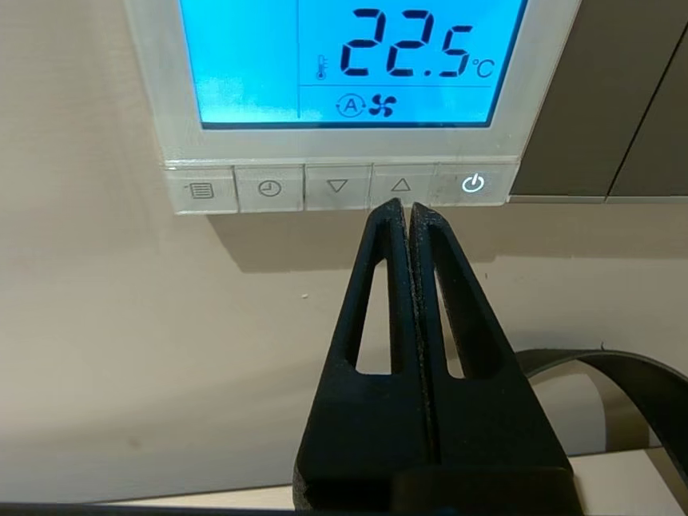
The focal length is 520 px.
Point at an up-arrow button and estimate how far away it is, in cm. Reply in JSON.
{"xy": [400, 183], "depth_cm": 13.2}
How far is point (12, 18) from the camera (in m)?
0.11
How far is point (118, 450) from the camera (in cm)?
26.2
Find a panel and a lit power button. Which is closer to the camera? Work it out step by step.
Panel: pixel (149, 61), depth ≈ 10.1 cm
Lit power button: pixel (474, 184), depth ≈ 13.4 cm
Depths: 10.1 < 13.4
Closer: panel
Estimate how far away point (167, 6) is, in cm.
9.3
